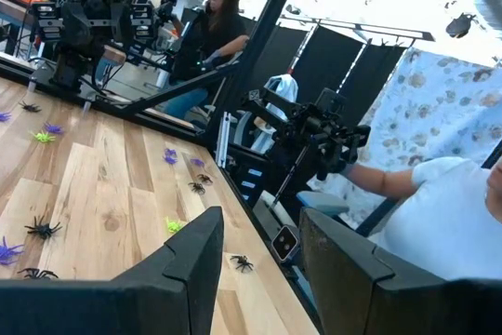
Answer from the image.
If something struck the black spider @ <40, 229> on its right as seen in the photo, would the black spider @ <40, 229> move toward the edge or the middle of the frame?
the edge
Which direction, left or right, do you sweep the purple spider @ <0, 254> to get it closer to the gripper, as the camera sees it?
right
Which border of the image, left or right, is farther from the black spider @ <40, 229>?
right
